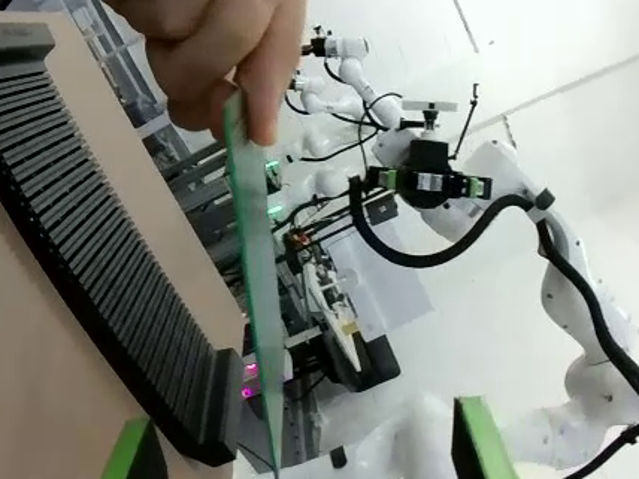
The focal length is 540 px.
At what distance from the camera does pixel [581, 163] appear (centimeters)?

447 cm

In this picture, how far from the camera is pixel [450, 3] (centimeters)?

386 cm

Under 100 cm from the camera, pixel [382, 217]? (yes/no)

no

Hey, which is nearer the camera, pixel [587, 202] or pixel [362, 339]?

pixel [362, 339]

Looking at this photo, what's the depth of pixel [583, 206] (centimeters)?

463 cm

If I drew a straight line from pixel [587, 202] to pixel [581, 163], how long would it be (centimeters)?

39 cm

